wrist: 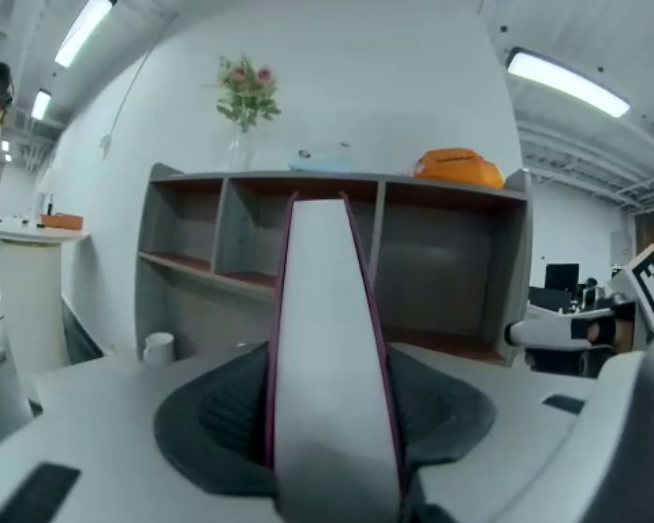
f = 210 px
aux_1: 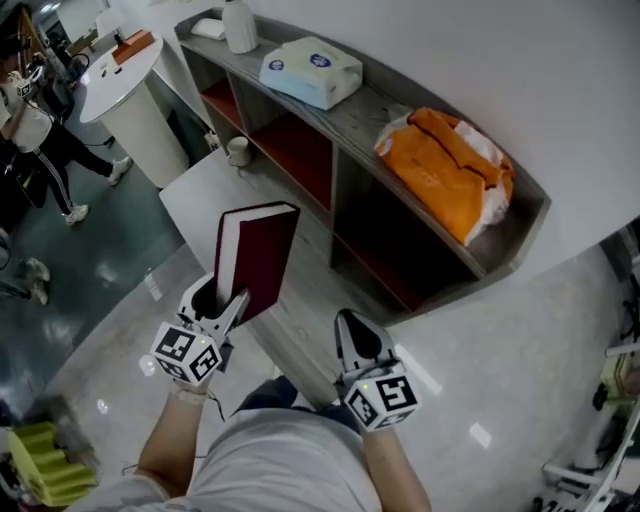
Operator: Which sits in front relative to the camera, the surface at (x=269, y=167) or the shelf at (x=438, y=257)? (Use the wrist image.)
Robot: The shelf at (x=438, y=257)
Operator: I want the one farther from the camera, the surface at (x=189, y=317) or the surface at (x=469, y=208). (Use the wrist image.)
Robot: The surface at (x=189, y=317)
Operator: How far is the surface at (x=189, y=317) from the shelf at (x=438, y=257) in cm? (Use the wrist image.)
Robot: 70.4 cm
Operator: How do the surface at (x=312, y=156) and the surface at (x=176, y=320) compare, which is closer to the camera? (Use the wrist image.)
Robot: The surface at (x=312, y=156)
